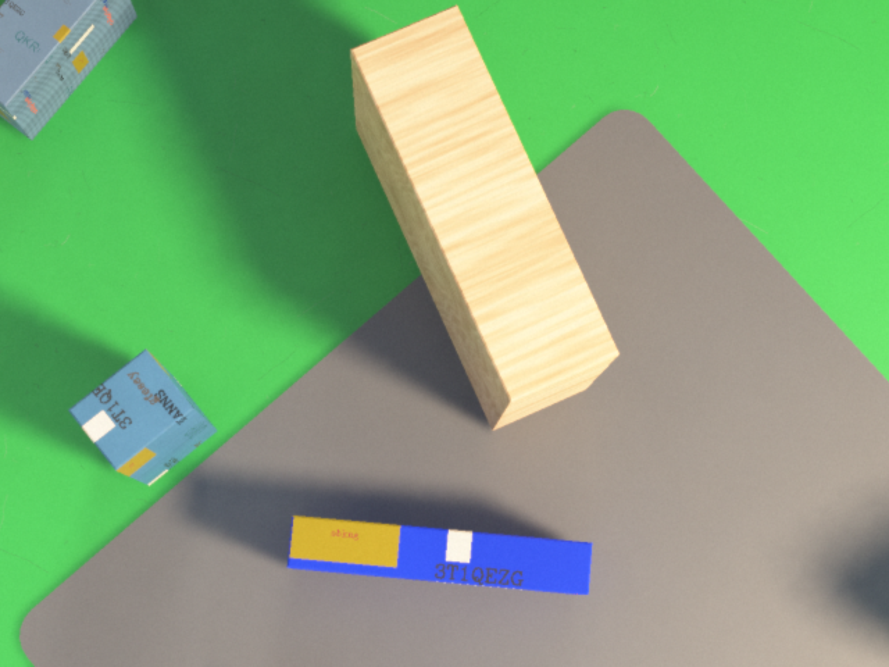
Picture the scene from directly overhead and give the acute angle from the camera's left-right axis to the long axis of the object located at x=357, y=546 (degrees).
Around 5°.
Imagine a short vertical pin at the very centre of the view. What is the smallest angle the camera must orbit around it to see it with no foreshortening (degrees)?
Around 81°.
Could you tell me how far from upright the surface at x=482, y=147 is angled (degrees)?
Around 90°.
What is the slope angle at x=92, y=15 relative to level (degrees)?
Around 89°.
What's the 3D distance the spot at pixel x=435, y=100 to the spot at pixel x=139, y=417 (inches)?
Around 7.2 inches.
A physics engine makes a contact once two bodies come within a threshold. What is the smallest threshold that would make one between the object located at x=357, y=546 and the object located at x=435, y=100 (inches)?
Around 2.0 inches.
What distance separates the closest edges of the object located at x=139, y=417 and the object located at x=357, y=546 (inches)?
Around 2.3 inches.
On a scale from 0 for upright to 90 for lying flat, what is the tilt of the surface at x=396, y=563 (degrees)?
Around 90°.
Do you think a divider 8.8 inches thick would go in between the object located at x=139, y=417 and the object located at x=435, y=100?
No.
